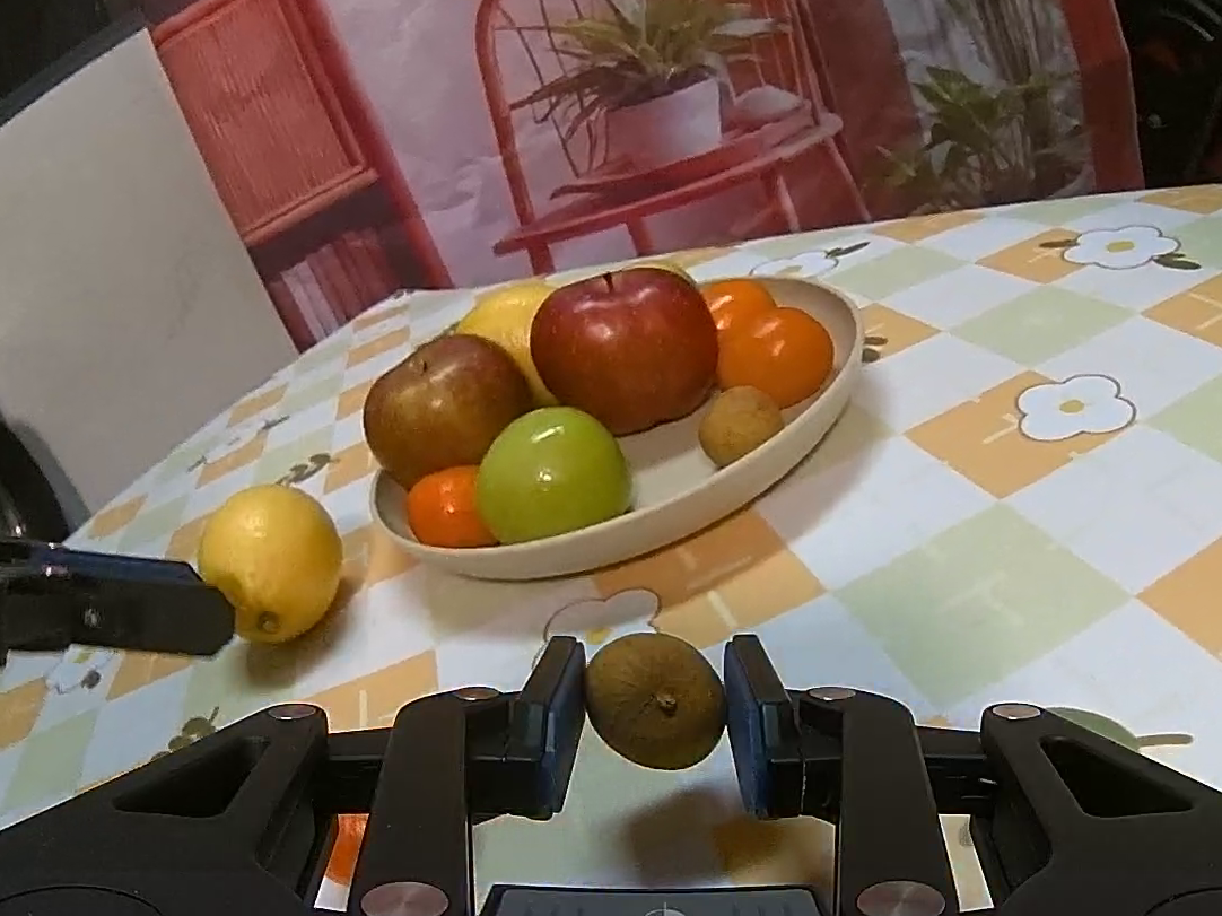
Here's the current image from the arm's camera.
> After turning the image a quarter turn counterclockwise, would the red apple @ <621, 345> sit below or above the lemon @ <270, 548>?
above
> Pushed sideways the short way to the frame's border, which border does the lemon @ <270, 548> hit, left or right?
left
